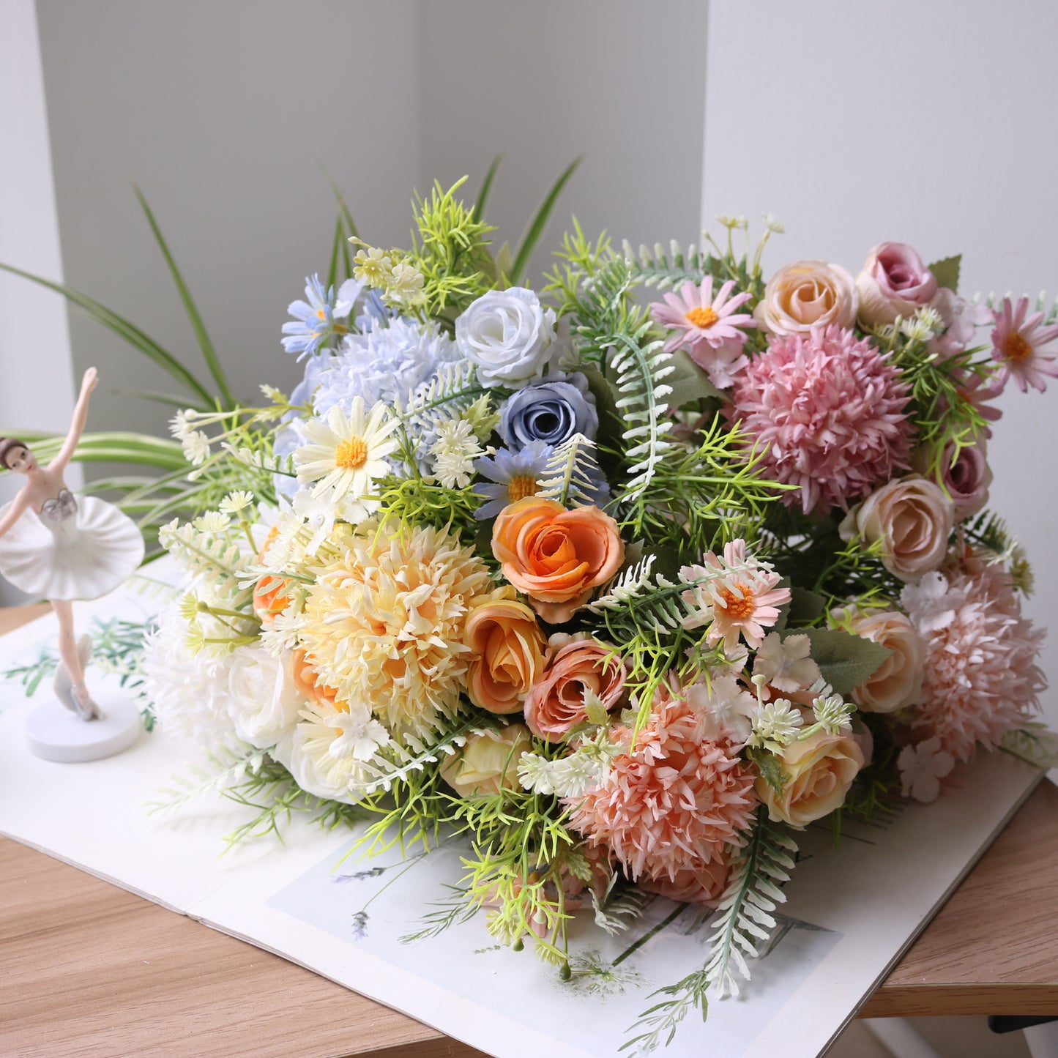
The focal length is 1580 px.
The artificial flower bouquet is approximately 355mm in width.
Side to side, the width of the yellow chrysanthemum ball seen at x=396, y=622 is about 81mm.
From the pink chrysanthemum ball seen at x=668, y=796 to the yellow chrysanthemum ball seen at x=396, y=622 it is 126mm.
